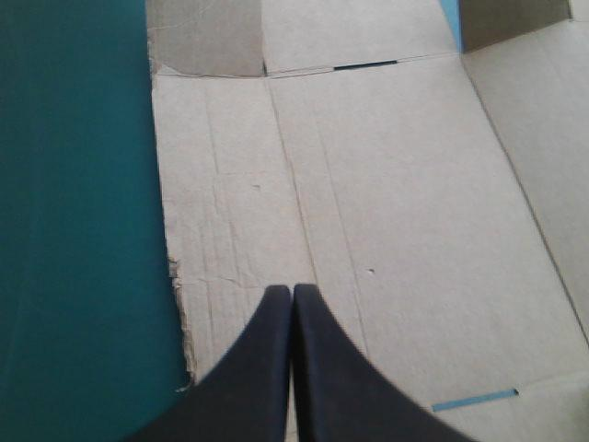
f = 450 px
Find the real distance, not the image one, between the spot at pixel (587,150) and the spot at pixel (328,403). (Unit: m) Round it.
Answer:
0.40
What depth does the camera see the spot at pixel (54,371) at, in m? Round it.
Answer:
0.29
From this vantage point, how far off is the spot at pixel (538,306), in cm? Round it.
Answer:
33
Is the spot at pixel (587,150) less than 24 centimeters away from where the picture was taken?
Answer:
no
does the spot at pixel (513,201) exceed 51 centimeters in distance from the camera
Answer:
no
